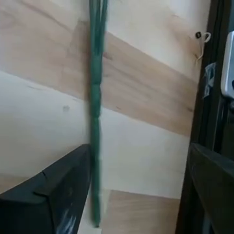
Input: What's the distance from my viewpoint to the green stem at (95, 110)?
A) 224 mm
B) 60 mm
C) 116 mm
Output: C) 116 mm
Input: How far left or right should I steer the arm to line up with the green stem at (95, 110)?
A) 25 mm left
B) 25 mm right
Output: A) 25 mm left
